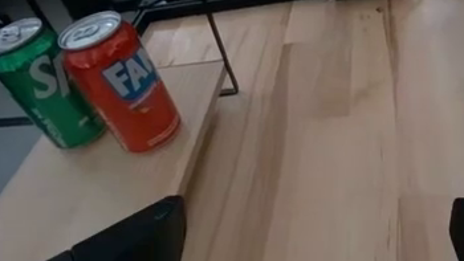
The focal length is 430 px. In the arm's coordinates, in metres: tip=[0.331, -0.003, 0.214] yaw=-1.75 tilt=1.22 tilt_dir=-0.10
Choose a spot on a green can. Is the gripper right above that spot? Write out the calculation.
Green can: pixel (39, 84)
Going straight down, the gripper lands: below the image
Gap right in the image ≈ -0.248 m
Gap up in the image ≈ 0.253 m
Image right, in the arm's axes = (cos(yaw), sin(yaw)) = (cos(-1.75), sin(-1.75)) = (-0.178, -0.984)
Image up, in the arm's axes = (-sin(yaw), cos(yaw)) = (0.984, -0.178)
Move = gap right × image right + gap up × image up = -0.248 × (-0.178, -0.984) + 0.253 × (0.984, -0.178) = (0.293, 0.199) m
New position = tip + move = (0.331, -0.003) + (0.293, 0.199) = (0.624, 0.196) m
Distance to move = √(0.293² + 0.199²) = 0.354 m
Lined up (within 0.02 m)? 0.354 ≥ 0.02, so no
